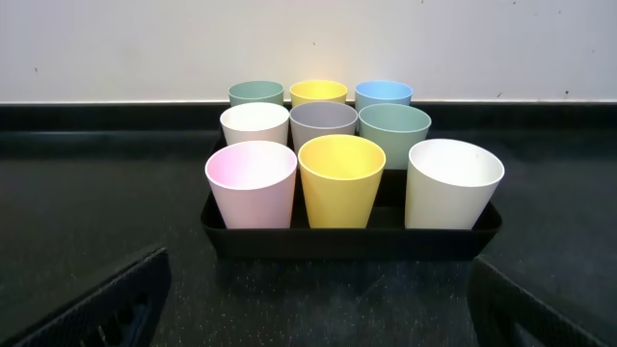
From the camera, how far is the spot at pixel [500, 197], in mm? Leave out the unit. 356
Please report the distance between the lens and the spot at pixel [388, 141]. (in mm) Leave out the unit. 313
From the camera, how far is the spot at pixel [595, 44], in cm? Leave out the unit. 42.9
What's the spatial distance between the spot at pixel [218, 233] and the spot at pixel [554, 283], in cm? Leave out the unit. 28.5
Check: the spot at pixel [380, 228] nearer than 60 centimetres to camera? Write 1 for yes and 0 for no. 1
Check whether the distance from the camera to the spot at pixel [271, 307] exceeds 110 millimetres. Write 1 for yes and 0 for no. 1
